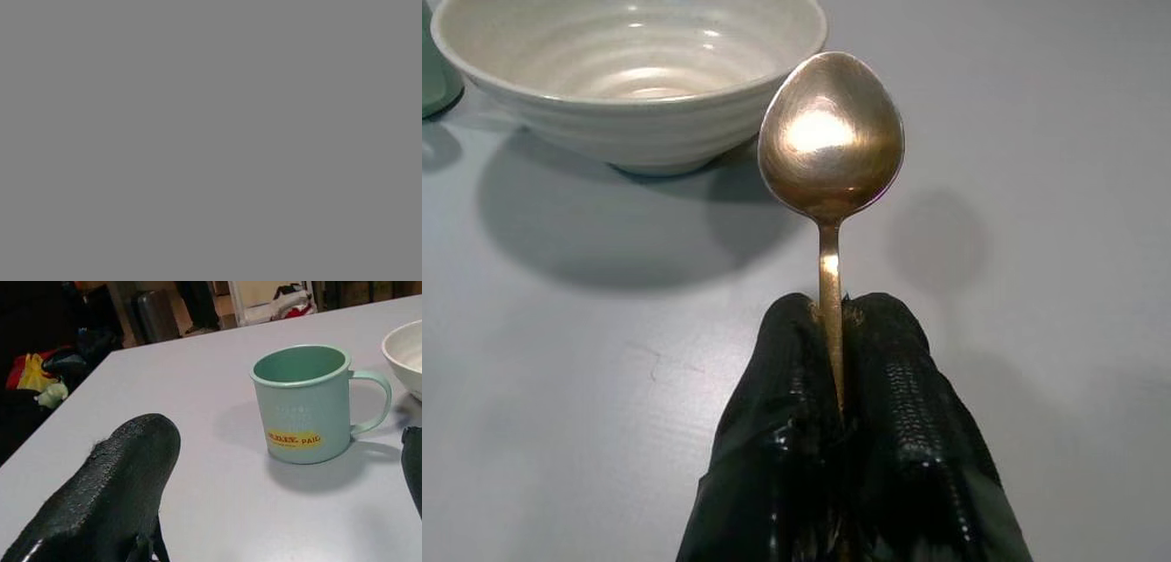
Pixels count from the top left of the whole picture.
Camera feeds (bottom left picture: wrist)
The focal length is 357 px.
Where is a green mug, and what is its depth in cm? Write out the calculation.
Position in the image: (312, 402)
Opposite edges: (261, 415), (389, 385)
Size in the image = √((389 - 261)² + (415 - 385)²) = 131 px
Actual size ≈ 10.3 cm
Depth = focal length × actual size / size in the image = 357 × 10.3 / 131 = 28.1 cm
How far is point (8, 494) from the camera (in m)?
0.339
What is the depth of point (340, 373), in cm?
26.2
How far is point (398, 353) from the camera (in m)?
0.348
